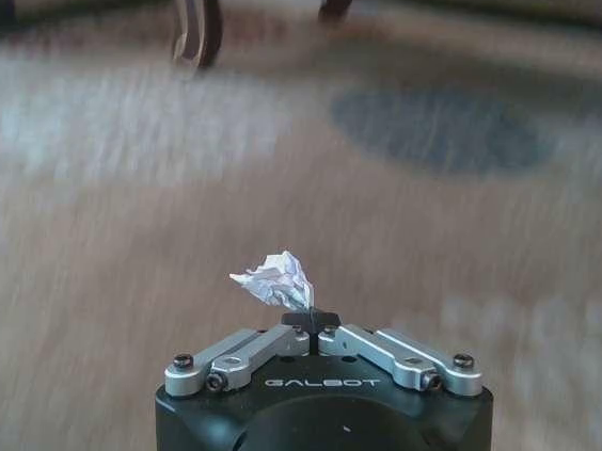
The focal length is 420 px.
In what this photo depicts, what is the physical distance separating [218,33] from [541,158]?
2.039ft

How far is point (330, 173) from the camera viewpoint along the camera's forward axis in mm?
563

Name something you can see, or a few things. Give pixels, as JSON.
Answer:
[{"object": "crumpled white tissue", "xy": [276, 276]}]

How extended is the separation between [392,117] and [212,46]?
14.84 inches

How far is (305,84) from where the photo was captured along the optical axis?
0.828 metres

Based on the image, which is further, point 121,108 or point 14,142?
point 121,108

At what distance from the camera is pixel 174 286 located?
0.379 meters

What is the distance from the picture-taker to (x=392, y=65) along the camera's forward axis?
975 mm

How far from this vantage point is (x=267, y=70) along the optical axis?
876mm

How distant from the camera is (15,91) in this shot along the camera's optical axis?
27.40 inches

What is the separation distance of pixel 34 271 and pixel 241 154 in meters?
0.301

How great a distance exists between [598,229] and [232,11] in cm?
121.6

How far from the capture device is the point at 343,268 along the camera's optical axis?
41.8 centimetres

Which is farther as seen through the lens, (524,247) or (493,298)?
(524,247)

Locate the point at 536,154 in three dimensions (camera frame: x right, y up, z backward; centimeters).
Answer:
(36.8, 11.2, -65.9)

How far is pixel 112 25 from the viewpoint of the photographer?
1073 mm

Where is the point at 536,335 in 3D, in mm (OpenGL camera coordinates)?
(206, -96, -369)

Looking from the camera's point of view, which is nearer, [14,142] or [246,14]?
[14,142]
